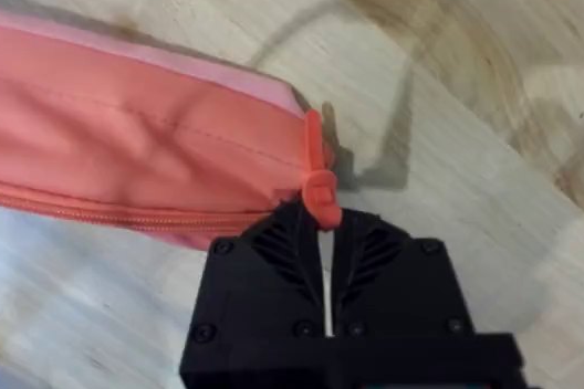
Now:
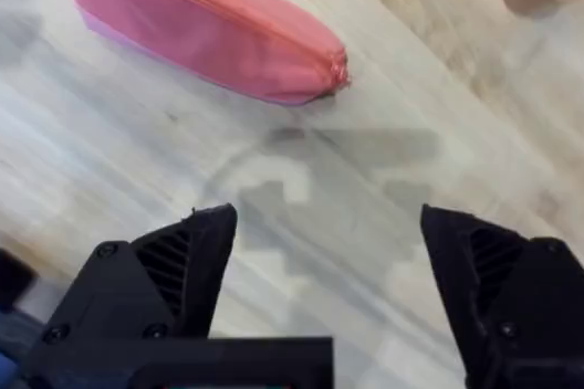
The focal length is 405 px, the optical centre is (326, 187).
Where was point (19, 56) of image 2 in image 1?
out of view
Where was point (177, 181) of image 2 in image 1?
[108, 288]
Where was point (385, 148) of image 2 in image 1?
hidden
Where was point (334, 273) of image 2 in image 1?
out of view
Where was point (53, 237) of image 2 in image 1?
out of view
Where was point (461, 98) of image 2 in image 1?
[534, 201]
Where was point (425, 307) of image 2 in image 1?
out of view
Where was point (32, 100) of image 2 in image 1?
out of view
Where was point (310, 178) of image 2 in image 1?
hidden
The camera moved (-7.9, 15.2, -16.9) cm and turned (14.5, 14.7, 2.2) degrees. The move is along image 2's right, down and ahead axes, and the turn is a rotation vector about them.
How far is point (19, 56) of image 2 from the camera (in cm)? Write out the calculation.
Match in image 1: out of view, so can't triangulate
Depth ≈ 35.2 cm
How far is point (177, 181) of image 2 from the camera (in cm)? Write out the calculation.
Match in image 1: (108, 288)
Lens distortion: small
With the camera's turn undone = (108, 288) rotated by (-14.5, -14.7, -2.2) degrees = (-85, 460)
Disparity in y = 460 - 181 = 279 px
Pixels from centre = 460 - 187 = 273 px
Depth = (focal length · move down - pixels from centre · move ahead) / disparity = (405 · 15.2 - 273 · (-16.9)) / 279 = (6156 - (-4613.7)) / 279 = 10769.7 / 279 = 38.6 cm
